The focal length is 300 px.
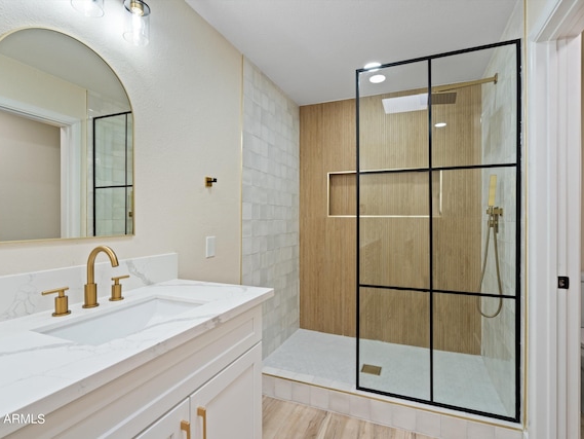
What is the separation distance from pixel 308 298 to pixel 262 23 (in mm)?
2467

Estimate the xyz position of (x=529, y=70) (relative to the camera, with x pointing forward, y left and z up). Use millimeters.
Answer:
(1453, -1159, 727)

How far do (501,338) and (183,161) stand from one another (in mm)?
2139

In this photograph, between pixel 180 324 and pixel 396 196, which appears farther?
pixel 396 196

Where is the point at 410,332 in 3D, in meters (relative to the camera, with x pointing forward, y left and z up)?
(2.02, -0.79, -0.76)

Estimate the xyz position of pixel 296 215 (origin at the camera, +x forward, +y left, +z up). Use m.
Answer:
(3.18, -0.05, 0.04)

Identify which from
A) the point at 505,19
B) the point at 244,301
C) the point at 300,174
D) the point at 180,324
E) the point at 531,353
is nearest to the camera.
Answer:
the point at 180,324

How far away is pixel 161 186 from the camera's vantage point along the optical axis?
5.04ft

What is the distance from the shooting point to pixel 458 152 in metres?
1.85

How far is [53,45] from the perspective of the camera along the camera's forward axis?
1.11 m

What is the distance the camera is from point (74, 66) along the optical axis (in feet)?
3.88

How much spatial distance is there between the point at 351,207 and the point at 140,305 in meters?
2.24

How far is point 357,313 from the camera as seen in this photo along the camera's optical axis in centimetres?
212

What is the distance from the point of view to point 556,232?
53.7 inches

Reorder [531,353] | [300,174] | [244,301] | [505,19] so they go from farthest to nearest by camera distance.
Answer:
[300,174], [505,19], [531,353], [244,301]

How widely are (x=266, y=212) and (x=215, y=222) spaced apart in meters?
0.70

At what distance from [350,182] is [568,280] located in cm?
196

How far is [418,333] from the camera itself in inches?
78.1

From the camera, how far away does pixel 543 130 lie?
139cm

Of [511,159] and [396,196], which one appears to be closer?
[511,159]

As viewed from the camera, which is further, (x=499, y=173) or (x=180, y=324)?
(x=499, y=173)

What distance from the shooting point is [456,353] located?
1980mm

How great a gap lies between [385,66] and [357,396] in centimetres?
214
